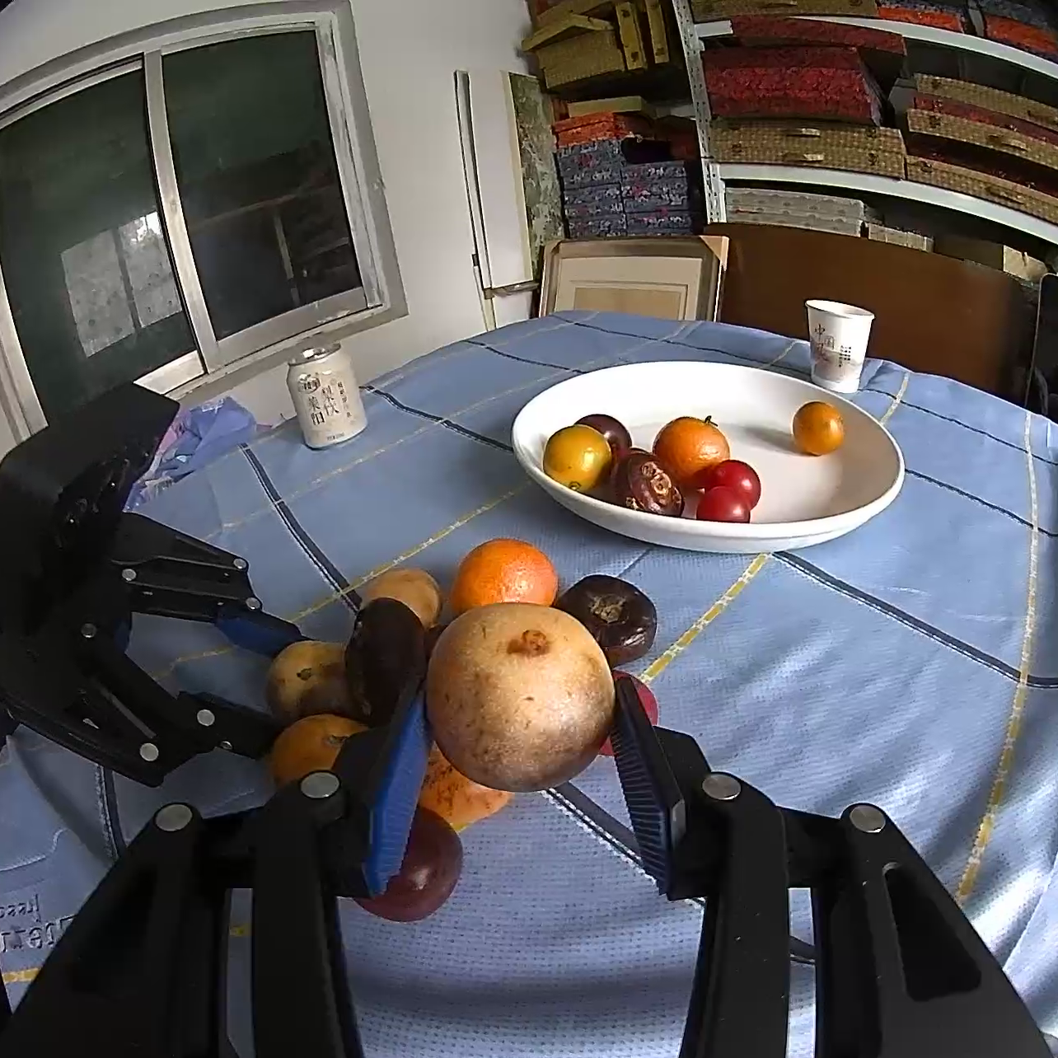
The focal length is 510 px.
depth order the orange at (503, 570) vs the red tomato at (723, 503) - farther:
red tomato
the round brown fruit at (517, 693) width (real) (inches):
1.6
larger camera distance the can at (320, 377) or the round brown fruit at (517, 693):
can
